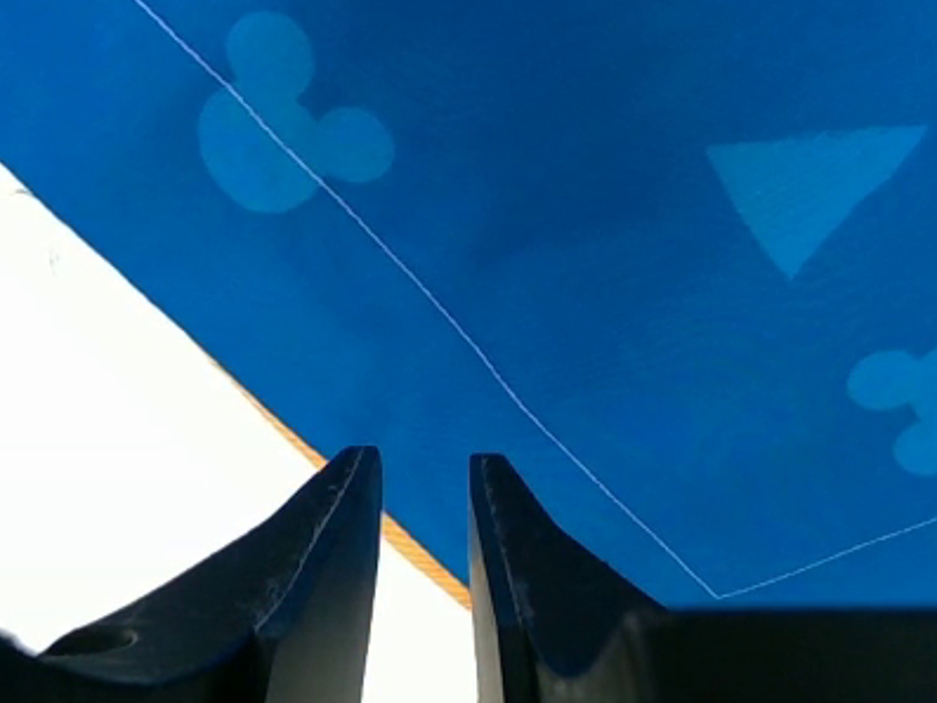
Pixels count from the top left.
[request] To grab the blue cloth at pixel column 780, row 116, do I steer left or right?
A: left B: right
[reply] B
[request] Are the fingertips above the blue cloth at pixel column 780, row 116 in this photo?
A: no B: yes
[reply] A
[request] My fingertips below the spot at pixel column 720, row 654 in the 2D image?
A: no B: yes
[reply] A
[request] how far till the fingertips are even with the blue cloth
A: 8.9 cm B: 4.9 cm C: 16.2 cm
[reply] B
